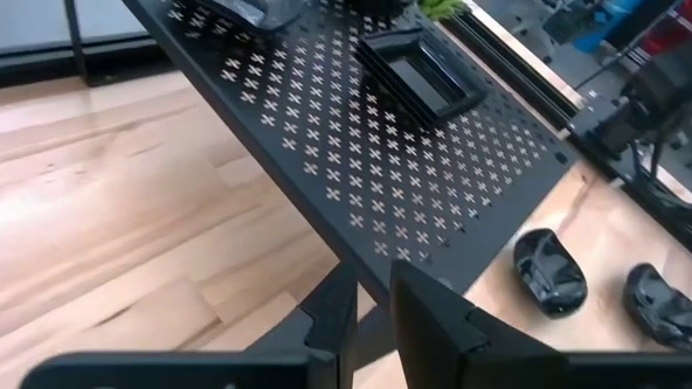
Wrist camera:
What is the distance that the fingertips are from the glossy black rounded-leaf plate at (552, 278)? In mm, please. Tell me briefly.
335 millimeters away.
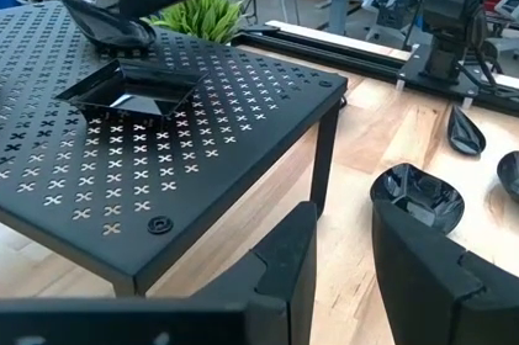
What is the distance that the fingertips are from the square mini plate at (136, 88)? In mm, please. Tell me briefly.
194 millimeters away.
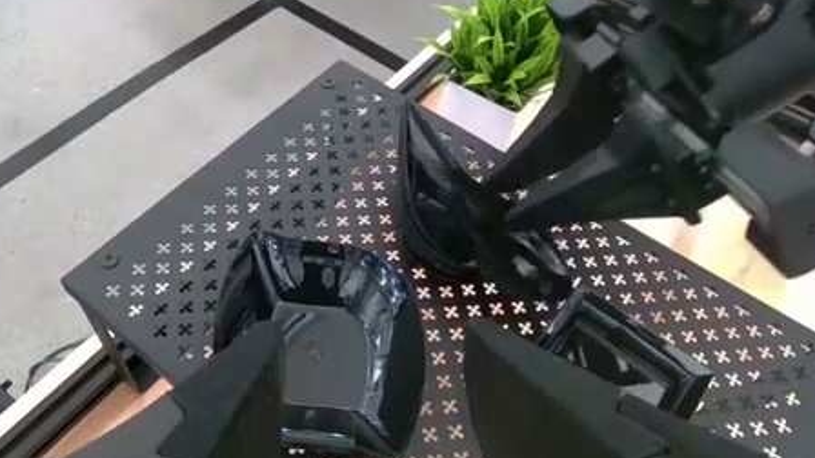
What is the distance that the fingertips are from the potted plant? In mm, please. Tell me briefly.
365 millimeters away.
